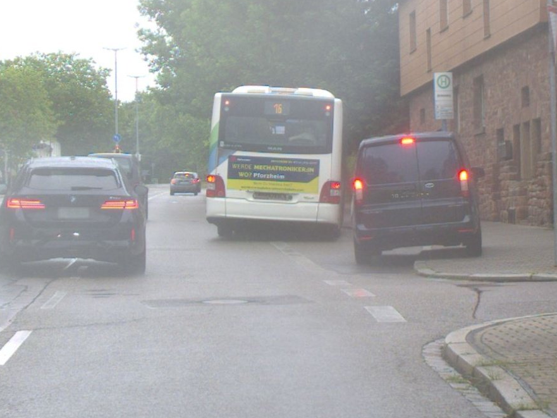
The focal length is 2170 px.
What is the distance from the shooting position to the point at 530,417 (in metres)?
12.4

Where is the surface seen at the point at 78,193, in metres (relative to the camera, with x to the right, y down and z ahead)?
(-2.46, -0.20, 26.53)

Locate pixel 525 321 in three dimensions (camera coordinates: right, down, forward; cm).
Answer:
(201, 91, 1774)

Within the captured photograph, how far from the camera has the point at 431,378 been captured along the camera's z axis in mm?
14545

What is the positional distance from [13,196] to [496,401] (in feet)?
44.7

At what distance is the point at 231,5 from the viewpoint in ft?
232

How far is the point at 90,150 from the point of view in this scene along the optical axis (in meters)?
26.5

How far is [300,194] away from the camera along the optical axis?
132ft

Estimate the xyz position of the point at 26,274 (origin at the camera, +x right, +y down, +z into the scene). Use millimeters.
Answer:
(-3120, 814, 26796)

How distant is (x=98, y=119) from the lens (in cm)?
2662

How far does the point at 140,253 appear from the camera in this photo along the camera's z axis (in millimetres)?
26626

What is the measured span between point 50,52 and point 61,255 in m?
2.50

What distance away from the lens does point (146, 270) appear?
26762 mm

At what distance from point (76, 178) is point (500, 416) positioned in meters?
14.6

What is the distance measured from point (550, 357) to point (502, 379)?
4.30 feet

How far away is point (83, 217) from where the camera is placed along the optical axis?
86.8ft
